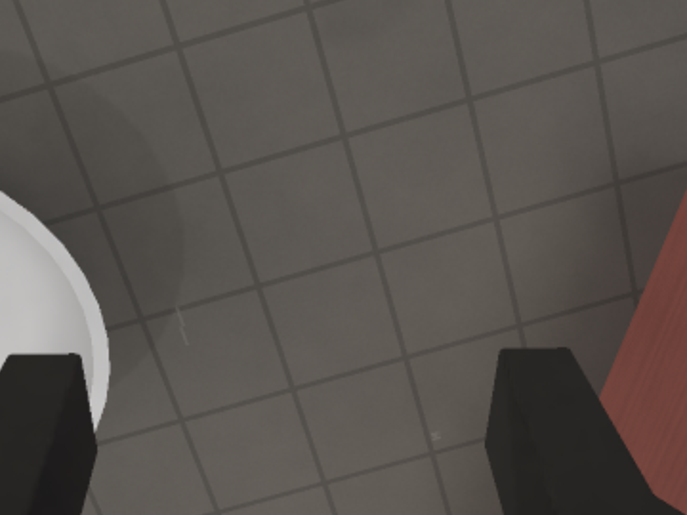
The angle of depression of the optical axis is 69°.
